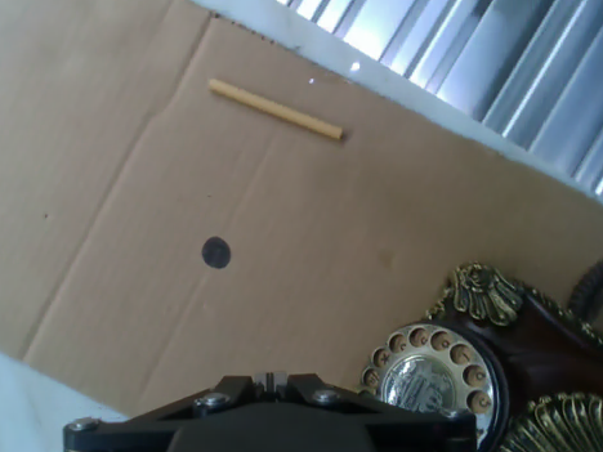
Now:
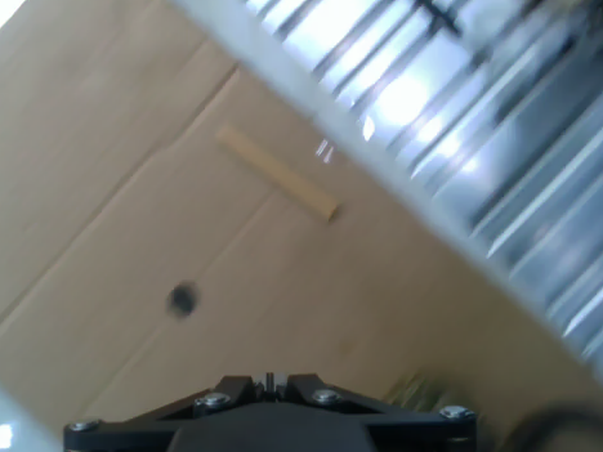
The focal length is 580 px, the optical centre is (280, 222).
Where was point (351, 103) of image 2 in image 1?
[332, 26]
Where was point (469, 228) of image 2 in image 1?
[479, 117]
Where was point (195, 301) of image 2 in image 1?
[229, 250]
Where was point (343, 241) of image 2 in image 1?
[358, 160]
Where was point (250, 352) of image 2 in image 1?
[293, 289]
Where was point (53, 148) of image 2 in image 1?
[53, 138]
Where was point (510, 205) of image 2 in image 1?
[512, 86]
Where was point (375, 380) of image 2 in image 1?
[422, 287]
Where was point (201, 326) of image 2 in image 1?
[240, 276]
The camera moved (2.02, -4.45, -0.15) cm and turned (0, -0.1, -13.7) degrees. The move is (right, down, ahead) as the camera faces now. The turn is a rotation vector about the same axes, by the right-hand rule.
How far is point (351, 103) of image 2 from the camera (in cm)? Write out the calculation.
Same point in image 1: (332, 26)
Lens distortion: small
Corrected for the turn = (332, 26) rotated by (0, 0.1, 13.7) degrees = (378, 44)
Shift in y = 44 - 103 = -59 px
Pixels from centre = 44 - 222 = -178 px
Depth = (focal length * move down - pixels from centre * move ahead) / shift = (580 * (-4.45) - (-178) * (-0.15)) / (-59) = (-2581 - 26.7) / (-59) = -2607.7 / (-59) = 44.2 cm
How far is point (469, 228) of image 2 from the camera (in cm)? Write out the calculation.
Same point in image 1: (479, 117)
Lens distortion: small
Corrected for the turn = (479, 117) rotated by (0, 0.1, 13.7) degrees = (499, 167)
Shift in y = 167 - 228 = -61 px
Pixels from centre = 167 - 222 = -55 px
Depth = (focal length * move down - pixels from centre * move ahead) / shift = (580 * (-4.45) - (-55) * (-0.15)) / (-61) = (-2581 - 8.25) / (-61) = -2589.25 / (-61) = 42.4 cm
